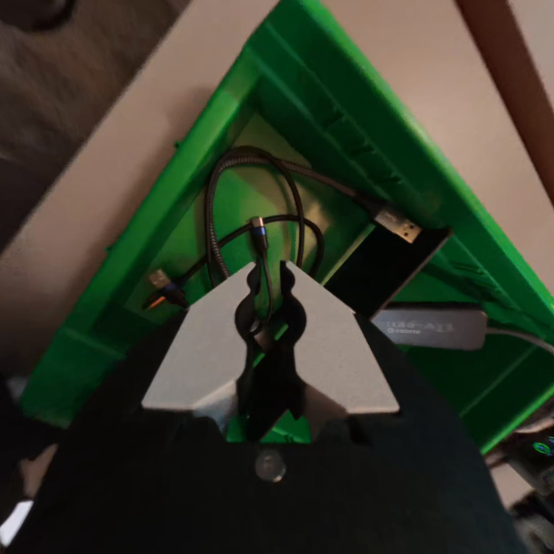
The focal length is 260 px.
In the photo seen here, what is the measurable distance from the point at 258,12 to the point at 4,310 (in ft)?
0.929

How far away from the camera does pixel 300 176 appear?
0.206 meters

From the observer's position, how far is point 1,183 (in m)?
0.315

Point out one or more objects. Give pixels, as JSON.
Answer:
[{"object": "cable", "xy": [259, 238]}]

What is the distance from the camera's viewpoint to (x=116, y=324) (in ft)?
0.620

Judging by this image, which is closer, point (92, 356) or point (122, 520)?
point (122, 520)

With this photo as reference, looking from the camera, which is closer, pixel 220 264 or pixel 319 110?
pixel 319 110

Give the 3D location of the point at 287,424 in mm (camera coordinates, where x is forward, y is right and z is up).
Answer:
(232, 9, -133)

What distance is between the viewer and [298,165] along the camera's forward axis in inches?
7.28

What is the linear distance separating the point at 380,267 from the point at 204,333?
0.142 meters

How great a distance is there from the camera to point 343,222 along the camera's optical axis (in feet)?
0.740

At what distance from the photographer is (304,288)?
10.8 cm

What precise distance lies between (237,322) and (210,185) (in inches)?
4.99

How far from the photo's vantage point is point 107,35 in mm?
709

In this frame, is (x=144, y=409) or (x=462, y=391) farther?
(x=462, y=391)

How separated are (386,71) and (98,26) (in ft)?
2.972

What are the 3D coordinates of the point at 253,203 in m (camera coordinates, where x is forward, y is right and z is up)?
(0.208, -0.019, 0.058)

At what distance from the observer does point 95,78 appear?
2.398ft
